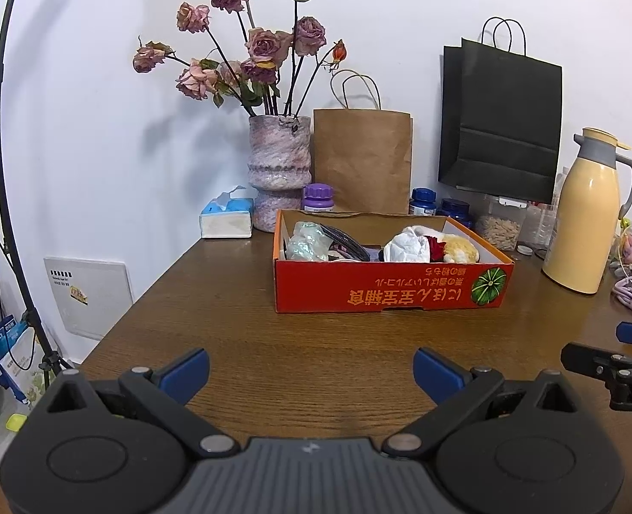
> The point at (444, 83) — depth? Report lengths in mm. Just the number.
591
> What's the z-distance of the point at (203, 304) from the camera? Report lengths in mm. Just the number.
390
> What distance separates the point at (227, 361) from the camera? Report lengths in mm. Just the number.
296
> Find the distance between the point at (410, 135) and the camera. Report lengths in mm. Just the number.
613
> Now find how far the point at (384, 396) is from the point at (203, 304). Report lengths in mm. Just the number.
251
